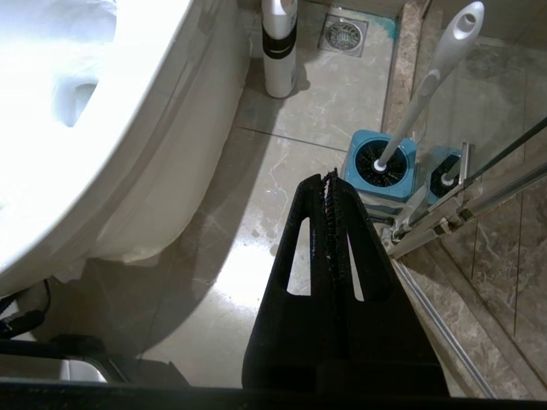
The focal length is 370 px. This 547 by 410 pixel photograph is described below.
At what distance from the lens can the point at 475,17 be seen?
0.28 meters

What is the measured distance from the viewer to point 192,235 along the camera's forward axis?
687mm

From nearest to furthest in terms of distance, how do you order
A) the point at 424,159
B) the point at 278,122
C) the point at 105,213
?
the point at 105,213, the point at 424,159, the point at 278,122

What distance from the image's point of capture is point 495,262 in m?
0.64

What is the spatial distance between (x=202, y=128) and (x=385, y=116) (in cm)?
37.2

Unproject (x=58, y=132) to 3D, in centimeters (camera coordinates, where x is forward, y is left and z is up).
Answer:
(50.7, 29.0, 9.7)

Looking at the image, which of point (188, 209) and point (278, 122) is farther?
point (278, 122)

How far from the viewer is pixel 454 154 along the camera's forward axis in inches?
15.41

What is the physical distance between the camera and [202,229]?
690 mm

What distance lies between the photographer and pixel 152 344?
0.63m

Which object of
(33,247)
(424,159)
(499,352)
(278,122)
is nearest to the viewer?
(33,247)

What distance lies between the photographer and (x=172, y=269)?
0.67 meters

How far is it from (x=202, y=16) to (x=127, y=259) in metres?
0.45

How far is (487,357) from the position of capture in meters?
0.56

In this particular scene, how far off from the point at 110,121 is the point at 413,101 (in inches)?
11.79

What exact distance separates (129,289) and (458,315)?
1.846ft

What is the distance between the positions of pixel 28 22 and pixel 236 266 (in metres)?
0.46

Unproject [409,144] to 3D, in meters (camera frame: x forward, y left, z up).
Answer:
(0.541, -0.204, 0.089)

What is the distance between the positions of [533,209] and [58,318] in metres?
0.89

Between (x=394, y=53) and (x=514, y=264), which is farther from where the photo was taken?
(x=394, y=53)

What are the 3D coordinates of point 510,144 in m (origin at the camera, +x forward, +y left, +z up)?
(0.288, -0.192, 0.049)

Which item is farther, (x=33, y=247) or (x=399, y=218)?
(x=399, y=218)

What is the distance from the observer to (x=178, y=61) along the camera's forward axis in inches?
14.15
